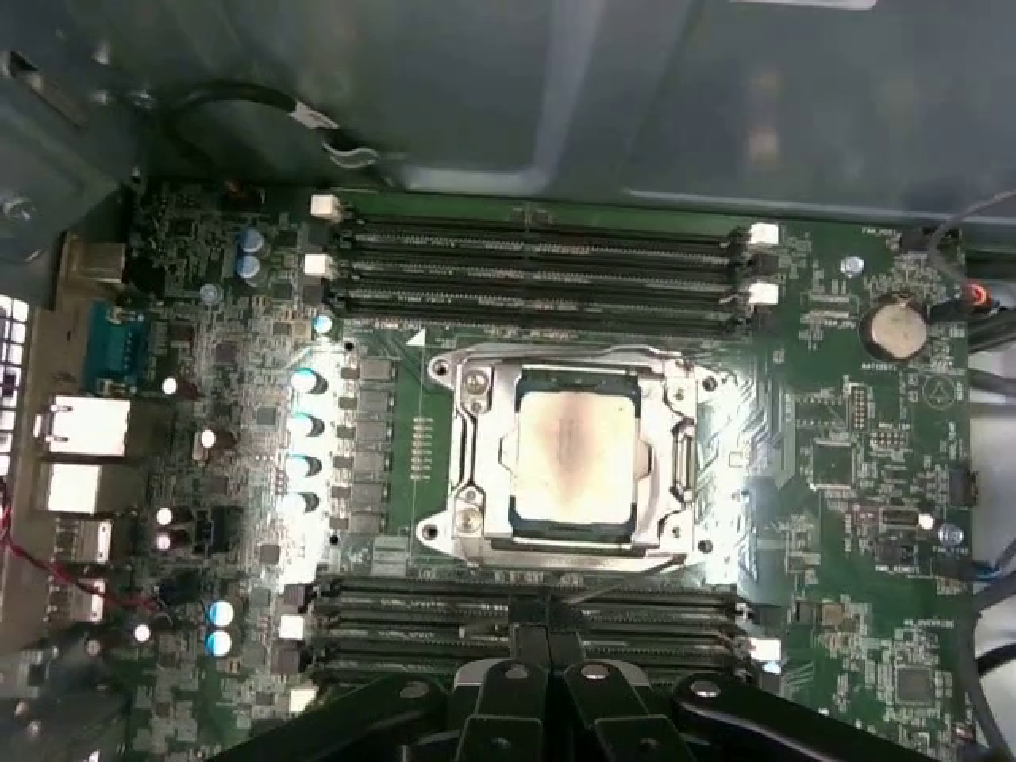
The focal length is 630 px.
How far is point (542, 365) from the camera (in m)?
0.218
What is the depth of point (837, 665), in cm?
21.6
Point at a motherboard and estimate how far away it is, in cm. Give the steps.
Location: (446, 405)
Endpoints: (150, 473), (967, 469)
Size in pixels = sqrt((967 - 150)^2 + (473 - 469)^2) = 817 px
Real size ≈ 28.8 cm
Distance from the camera = focal length * real size / size in pixels = 630 * 28.8 / 817 = 22.2 cm
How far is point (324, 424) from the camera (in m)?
0.218
